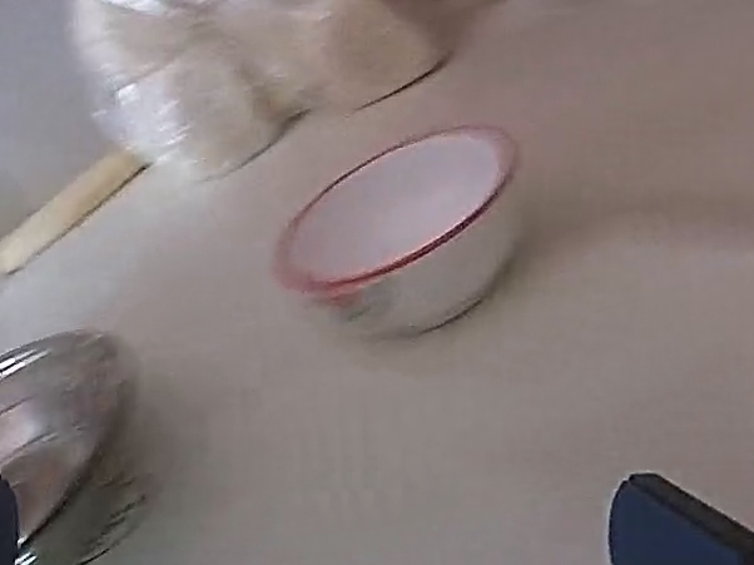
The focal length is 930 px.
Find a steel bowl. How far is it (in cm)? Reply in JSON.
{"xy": [40, 417], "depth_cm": 35.5}
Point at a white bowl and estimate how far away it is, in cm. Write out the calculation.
Location: (396, 276)
Endpoints: (308, 298), (512, 182)
Span in pixels = √((512 − 308)² + (298 − 182)²) = 235 px
Actual span ≈ 7.4 cm
Depth = focal length × actual span ÷ span in pixels = 930 × 7.4 ÷ 235 = 29.3 cm
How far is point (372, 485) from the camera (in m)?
0.259
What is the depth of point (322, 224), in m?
0.343
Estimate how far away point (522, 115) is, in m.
0.409
